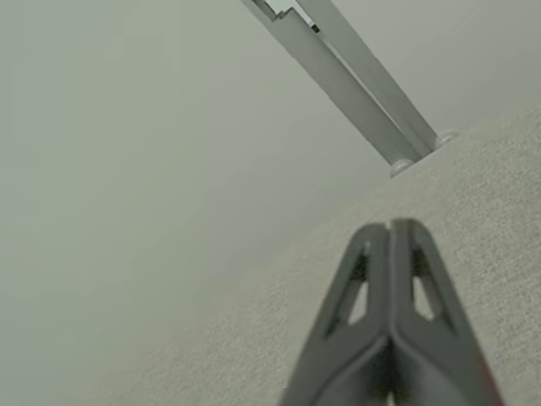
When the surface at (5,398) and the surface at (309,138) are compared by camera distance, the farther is the surface at (5,398).
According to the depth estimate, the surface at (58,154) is 875mm from the camera.
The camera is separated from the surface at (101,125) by 840mm.
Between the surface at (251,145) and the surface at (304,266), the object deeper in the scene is the surface at (251,145).
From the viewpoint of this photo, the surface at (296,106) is 778mm away.
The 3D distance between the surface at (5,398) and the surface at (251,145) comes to 687mm.
